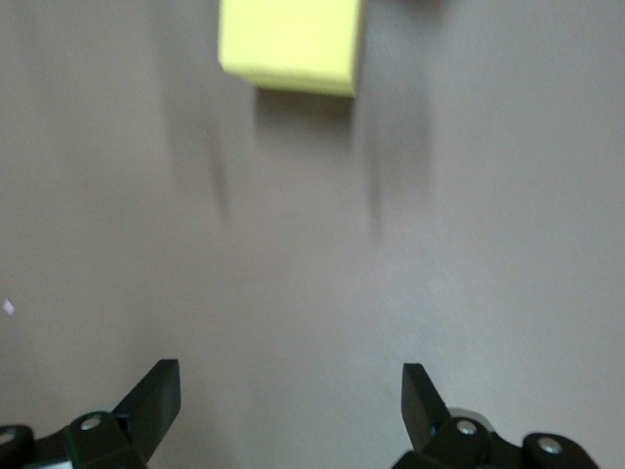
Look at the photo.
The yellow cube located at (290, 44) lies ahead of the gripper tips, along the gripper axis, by 0.4 inches.
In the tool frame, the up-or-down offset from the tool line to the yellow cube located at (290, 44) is 5.7 inches up.
